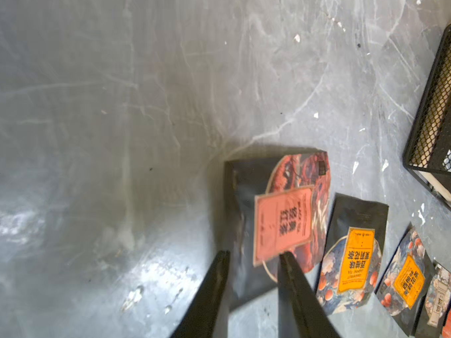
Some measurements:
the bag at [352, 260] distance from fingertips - 133mm
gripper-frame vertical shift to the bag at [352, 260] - 82mm down
